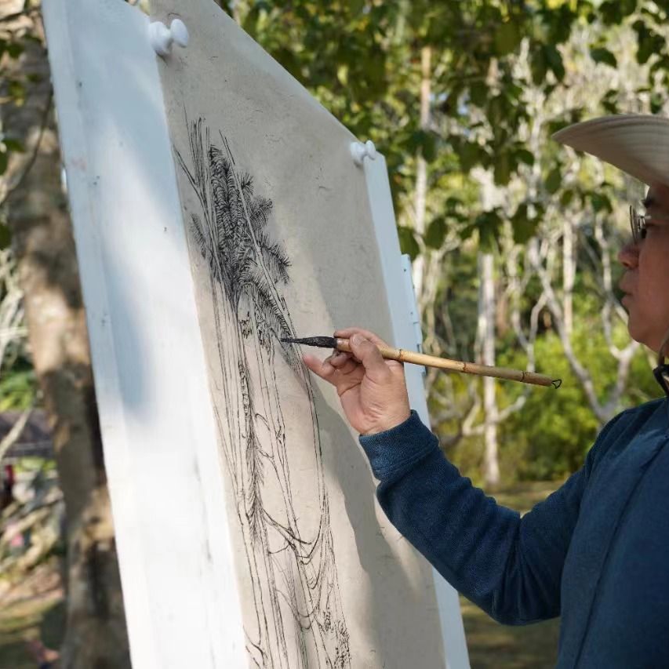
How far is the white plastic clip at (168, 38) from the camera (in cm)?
125.7
